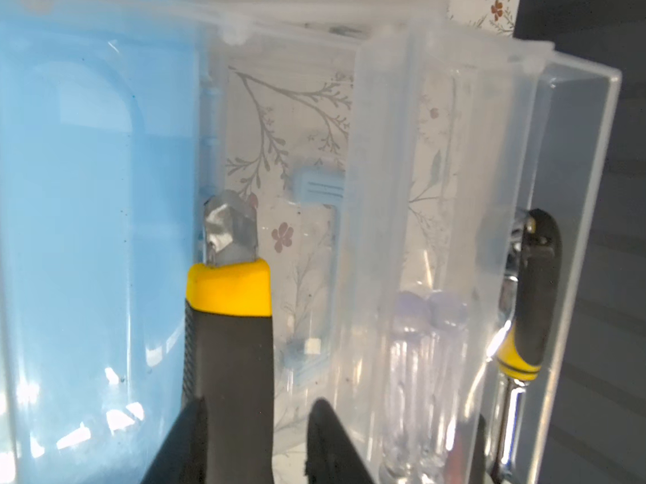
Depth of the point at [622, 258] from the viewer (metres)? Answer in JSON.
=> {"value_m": 0.357}
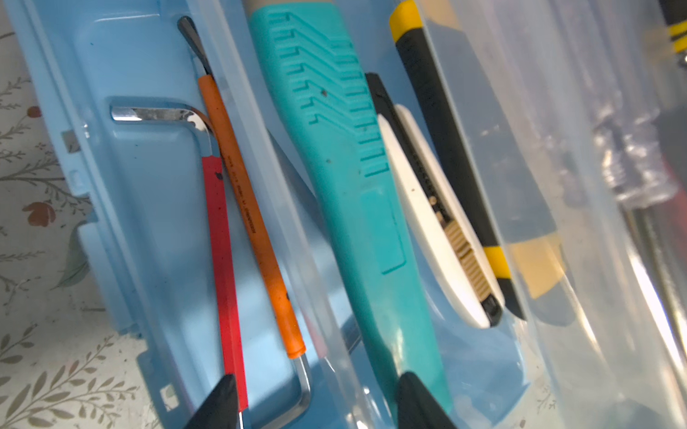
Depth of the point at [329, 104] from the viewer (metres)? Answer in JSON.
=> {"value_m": 0.100}
